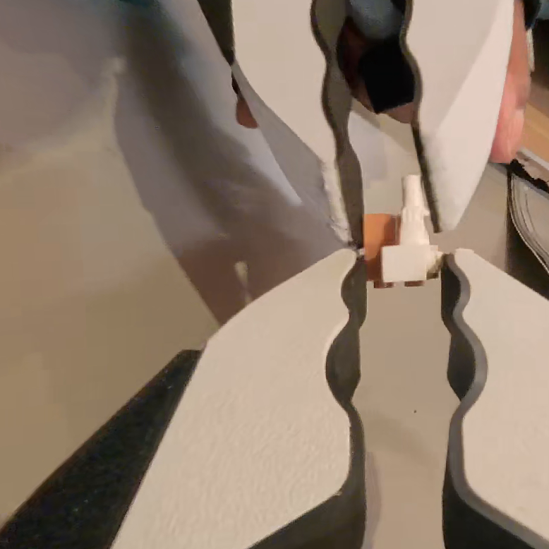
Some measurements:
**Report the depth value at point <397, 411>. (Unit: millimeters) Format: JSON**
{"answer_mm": 206}

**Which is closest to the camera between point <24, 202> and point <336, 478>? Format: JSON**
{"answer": "point <336, 478>"}

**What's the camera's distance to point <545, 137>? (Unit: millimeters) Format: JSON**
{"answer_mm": 380}

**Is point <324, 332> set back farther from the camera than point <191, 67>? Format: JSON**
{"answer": false}

